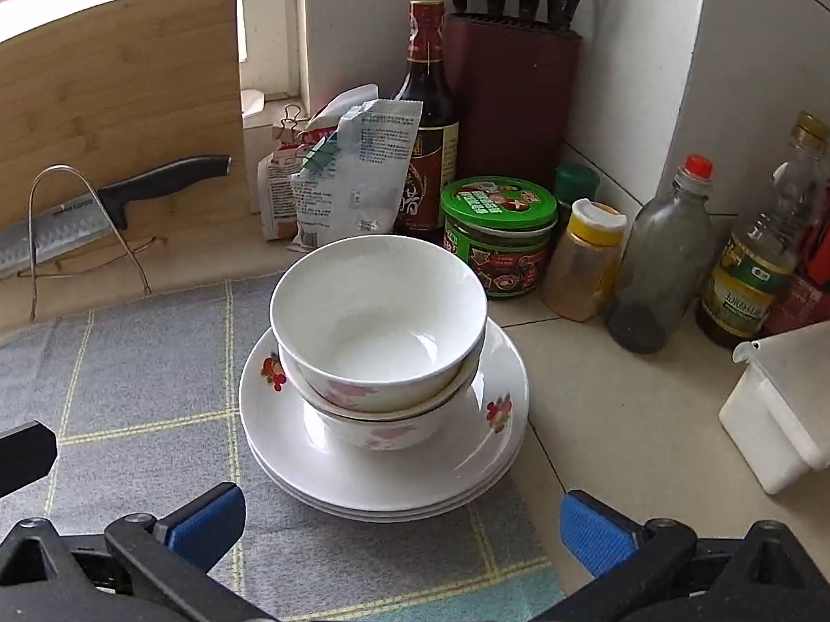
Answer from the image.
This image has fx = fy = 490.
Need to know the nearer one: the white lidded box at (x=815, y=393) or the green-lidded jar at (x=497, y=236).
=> The white lidded box.
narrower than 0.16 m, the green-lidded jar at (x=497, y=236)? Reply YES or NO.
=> YES.
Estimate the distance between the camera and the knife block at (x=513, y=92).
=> 0.386 m.
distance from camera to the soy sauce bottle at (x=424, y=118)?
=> 0.385 m.
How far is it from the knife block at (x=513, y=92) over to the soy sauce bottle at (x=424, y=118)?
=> 0.090 m.
